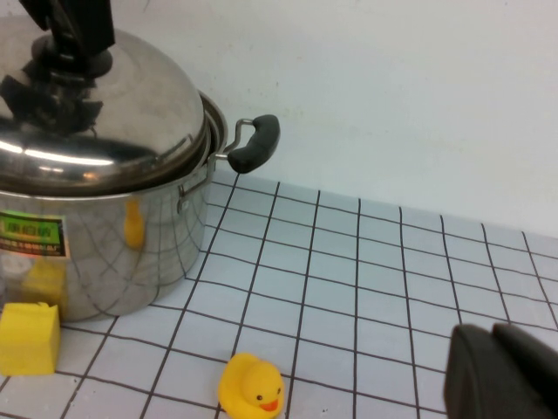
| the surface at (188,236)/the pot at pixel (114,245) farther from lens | The surface at (188,236) |
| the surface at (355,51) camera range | 0.51 meters |
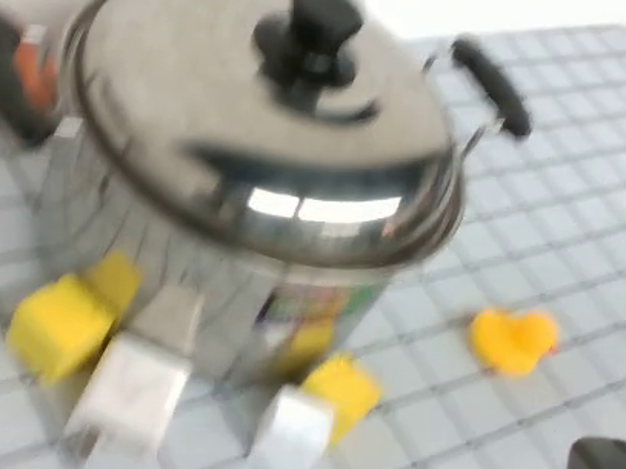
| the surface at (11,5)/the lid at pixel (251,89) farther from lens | The surface at (11,5) |
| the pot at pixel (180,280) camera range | 0.41 meters |
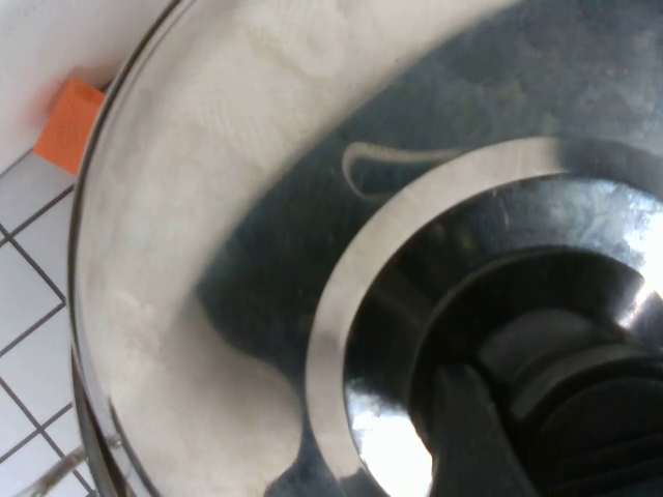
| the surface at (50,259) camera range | 0.27 meters |
